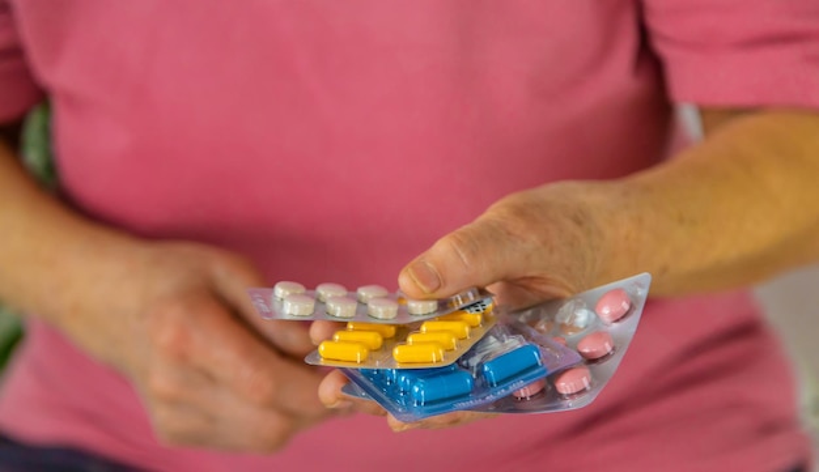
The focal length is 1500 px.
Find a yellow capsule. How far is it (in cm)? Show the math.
Location: (343, 351)
Edge pixels: (318, 349), (368, 353)
Size in pixels = √((368 − 318)² + (353 − 349)²) = 50 px
Actual size ≈ 1.9 cm
Depth = focal length × actual size / size in pixels = 1500 × 1.9 / 50 = 57.0 cm
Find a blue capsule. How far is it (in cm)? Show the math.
Location: (512, 364)
Edge pixels: (483, 377), (539, 352)
Size in pixels = √((539 − 483)² + (377 − 352)²) = 61 px
Actual size ≈ 2.3 cm
Depth = focal length × actual size / size in pixels = 1500 × 2.3 / 61 = 56.6 cm
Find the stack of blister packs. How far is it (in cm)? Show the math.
Location: (465, 344)
Edge pixels: (257, 309), (622, 352)
Size in pixels = √((622 − 257)² + (352 − 309)²) = 368 px
Actual size ≈ 14.2 cm
Depth = focal length × actual size / size in pixels = 1500 × 14.2 / 368 = 57.9 cm
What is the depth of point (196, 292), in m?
0.724
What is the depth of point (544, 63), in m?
0.732
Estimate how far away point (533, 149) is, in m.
0.736
